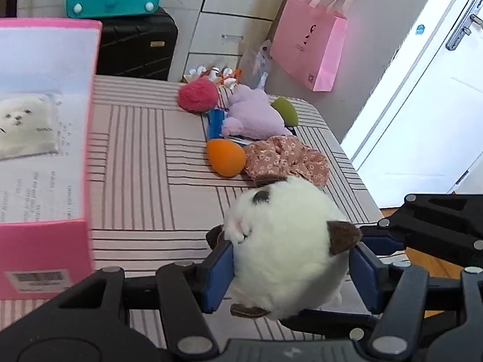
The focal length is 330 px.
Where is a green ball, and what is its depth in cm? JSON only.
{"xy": [286, 111], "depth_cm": 48.9}
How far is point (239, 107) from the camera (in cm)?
42.1
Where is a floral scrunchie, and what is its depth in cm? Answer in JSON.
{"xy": [288, 160], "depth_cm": 40.6}
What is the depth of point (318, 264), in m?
0.146
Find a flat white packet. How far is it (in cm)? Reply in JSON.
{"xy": [8, 129], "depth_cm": 25.7}
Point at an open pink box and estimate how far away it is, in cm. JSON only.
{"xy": [22, 254], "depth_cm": 14.9}
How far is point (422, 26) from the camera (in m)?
0.813
